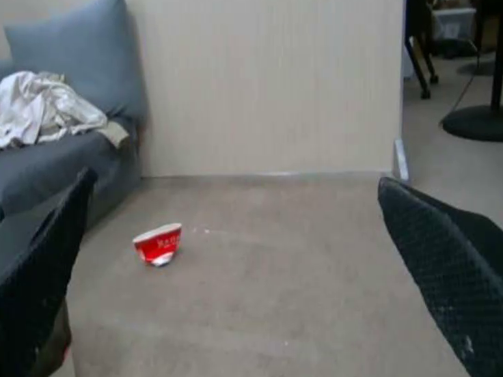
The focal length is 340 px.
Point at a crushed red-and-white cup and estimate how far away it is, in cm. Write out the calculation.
Location: (156, 245)
Endpoints: (139, 254), (180, 238)
Span in pixels = √((180 − 139)² + (254 − 238)²) = 44 px
Actual span ≈ 13.6 cm
Depth = focal length × actual span / span in pixels = 340 × 13.6 / 44 = 105.1 cm
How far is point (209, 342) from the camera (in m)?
0.781
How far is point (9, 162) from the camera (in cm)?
115.4
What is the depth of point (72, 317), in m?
0.939
